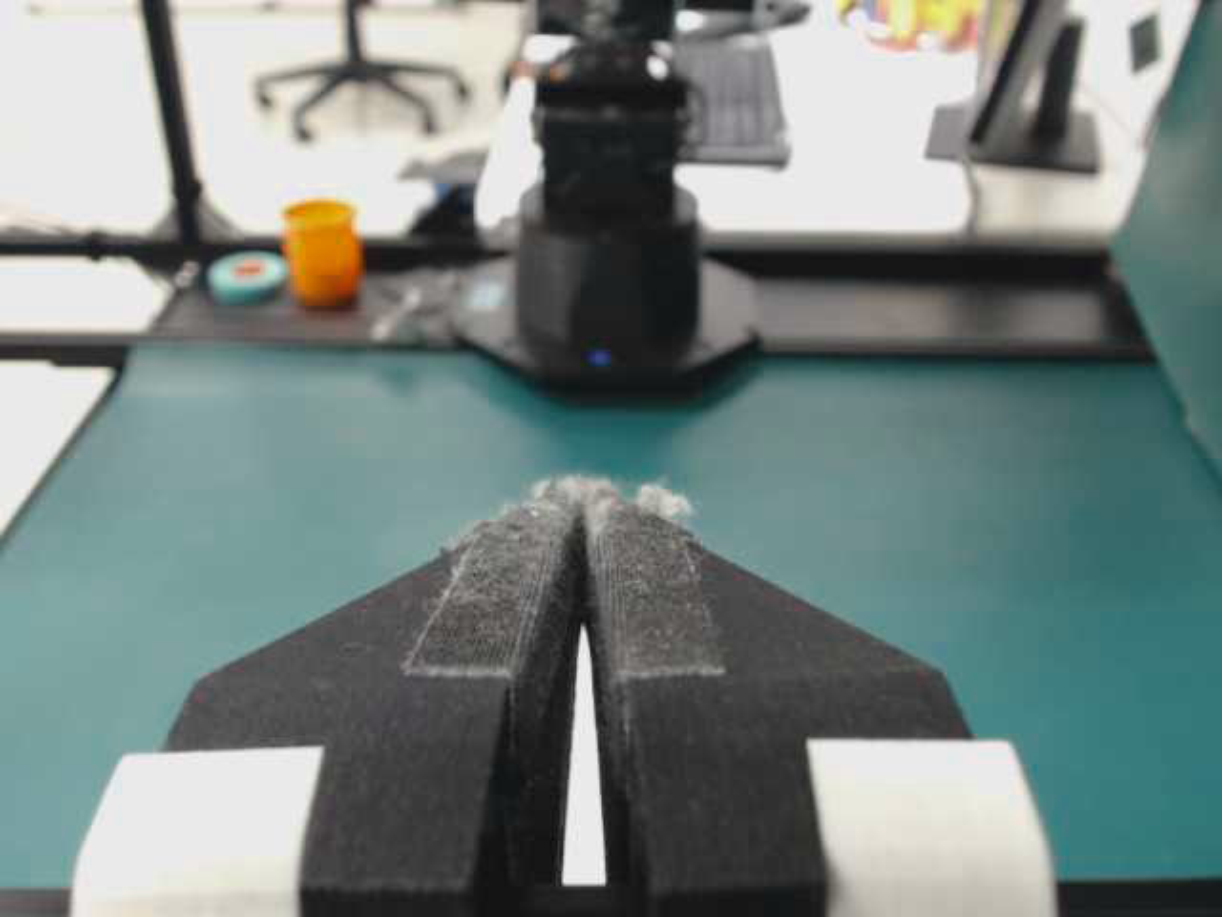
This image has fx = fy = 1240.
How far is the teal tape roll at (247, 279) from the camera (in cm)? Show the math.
Real size: about 5.5 cm
Edges: (207, 278), (285, 278)
Size in the image = 285 - 207 = 78 px
Depth = focal length * real size / size in the image = 1240 * 5.5 / 78 = 87.4 cm
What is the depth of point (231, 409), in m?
0.76
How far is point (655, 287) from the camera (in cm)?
78.0
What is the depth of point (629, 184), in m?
0.76
